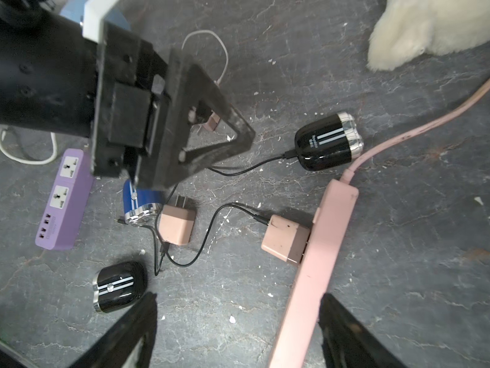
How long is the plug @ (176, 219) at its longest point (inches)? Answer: 2.6 in
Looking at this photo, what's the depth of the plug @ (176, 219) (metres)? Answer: 0.273 m
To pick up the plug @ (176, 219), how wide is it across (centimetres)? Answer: 4.6 cm
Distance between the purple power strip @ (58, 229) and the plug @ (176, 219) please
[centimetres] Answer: 21.3 cm
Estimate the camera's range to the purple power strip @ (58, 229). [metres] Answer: 0.327 m
